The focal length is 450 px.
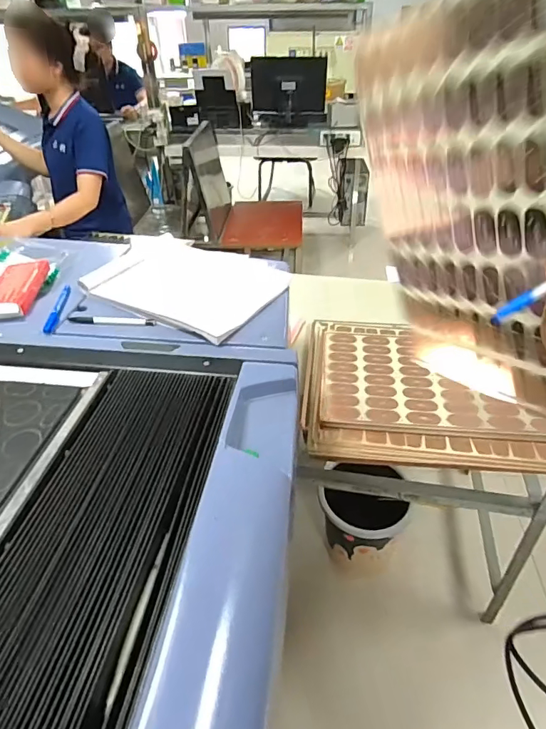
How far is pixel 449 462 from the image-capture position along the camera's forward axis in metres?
0.732

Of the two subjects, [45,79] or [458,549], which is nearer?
[458,549]

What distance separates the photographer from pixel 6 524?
18.21 inches

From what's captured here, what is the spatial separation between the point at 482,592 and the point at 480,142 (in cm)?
126.3

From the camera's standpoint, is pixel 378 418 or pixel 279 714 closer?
pixel 378 418

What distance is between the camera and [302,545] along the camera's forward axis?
4.685 feet

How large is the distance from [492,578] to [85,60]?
7.051 feet

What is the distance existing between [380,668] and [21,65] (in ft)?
7.280

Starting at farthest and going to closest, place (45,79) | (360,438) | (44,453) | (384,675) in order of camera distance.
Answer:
(45,79)
(384,675)
(360,438)
(44,453)

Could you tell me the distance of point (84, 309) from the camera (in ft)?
2.513

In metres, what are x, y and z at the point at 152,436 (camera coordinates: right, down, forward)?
(-0.142, 0.083, 0.549)

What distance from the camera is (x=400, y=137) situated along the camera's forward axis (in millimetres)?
538

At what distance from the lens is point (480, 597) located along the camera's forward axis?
1.313 metres

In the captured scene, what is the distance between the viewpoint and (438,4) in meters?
0.425

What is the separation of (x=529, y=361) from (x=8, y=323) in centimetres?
76.2

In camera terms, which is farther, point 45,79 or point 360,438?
point 45,79

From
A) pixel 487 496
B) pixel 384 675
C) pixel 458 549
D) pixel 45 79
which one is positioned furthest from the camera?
pixel 45 79

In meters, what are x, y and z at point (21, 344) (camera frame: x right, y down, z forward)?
(-0.378, -0.032, 0.690)

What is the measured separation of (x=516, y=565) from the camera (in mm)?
1112

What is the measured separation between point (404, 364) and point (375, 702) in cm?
89.5

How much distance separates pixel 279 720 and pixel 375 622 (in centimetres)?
33.8

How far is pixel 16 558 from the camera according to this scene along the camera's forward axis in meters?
0.436

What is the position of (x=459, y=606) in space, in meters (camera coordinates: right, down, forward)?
(0.531, 0.681, 1.327)
